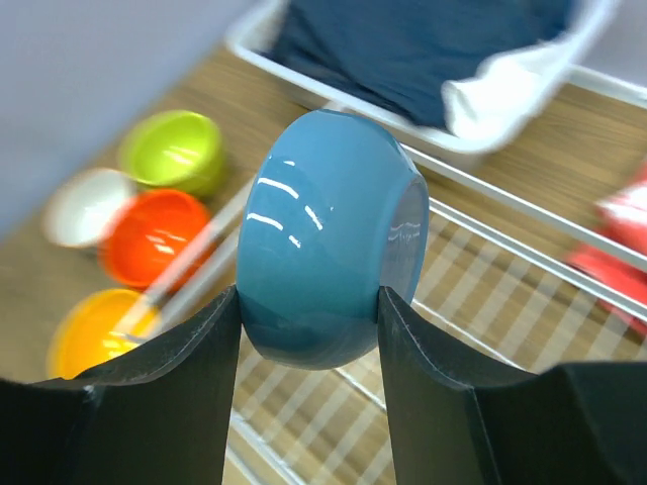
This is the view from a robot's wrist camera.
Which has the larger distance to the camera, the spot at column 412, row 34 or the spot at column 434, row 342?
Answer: spot at column 412, row 34
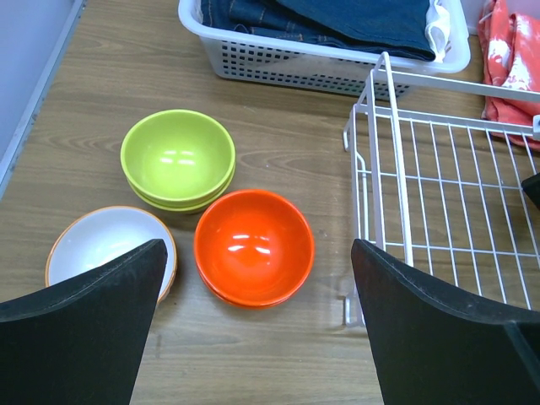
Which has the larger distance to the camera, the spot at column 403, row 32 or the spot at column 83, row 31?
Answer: spot at column 83, row 31
